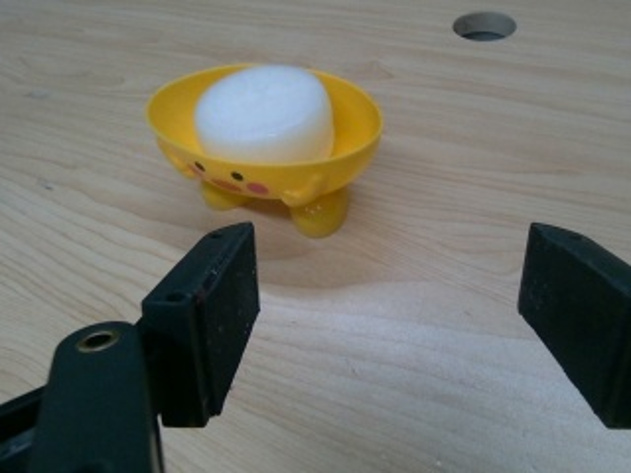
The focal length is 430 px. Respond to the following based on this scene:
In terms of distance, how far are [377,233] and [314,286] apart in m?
0.043

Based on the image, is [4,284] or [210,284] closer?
[210,284]

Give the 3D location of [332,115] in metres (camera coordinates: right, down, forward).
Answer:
(0.008, -0.058, 0.205)

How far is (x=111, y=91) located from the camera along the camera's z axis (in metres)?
0.360

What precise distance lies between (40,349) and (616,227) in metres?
0.284

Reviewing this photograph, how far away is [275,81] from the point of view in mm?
207

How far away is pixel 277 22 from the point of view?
39.1cm

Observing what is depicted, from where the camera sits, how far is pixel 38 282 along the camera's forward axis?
0.791 ft

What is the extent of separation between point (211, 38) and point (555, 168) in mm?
312

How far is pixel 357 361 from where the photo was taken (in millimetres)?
180

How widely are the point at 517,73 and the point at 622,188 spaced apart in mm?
119

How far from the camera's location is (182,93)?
0.242 meters

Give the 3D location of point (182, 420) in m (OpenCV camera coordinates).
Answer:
(-0.022, 0.031, 0.075)

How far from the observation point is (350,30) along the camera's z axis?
1.189 feet

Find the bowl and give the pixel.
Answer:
(357, 133)

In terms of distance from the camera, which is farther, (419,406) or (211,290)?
(419,406)

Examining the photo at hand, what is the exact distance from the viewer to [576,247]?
8.1 centimetres

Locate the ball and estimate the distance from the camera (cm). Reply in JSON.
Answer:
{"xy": [265, 111], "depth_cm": 19.3}

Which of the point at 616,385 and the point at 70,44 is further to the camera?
the point at 70,44
